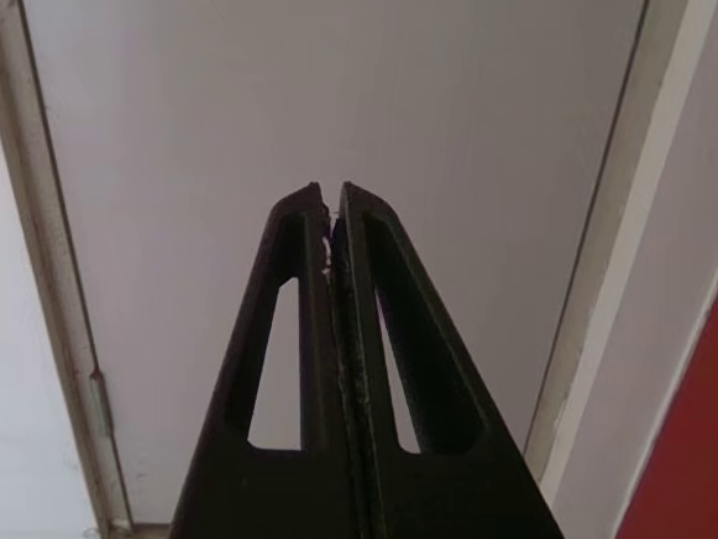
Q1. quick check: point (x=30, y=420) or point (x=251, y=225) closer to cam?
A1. point (x=251, y=225)

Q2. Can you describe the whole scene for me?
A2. Two black gripper fingers with cut-out slots reach up from the bottom of the view, their tips close together. Behind them is a plain greyish-white door set in a lighter frame, with a hinge on the left. Pale wall shows on either side, and a red surface fills the lower right corner.

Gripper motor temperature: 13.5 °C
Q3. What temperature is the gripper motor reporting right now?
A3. The gripper motor is reporting 13.5 °C.

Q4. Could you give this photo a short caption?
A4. A closed black gripper points toward a plain, pale door.

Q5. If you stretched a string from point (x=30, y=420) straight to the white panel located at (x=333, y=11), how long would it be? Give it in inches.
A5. 23.4 in

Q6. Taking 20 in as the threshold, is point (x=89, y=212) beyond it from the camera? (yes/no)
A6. yes

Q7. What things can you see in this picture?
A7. I can see two black gripper fingers, a pale door with its frame and a hinge, pale wall on both sides, and a red area at the right edge.

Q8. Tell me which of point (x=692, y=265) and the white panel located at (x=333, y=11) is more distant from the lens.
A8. point (x=692, y=265)

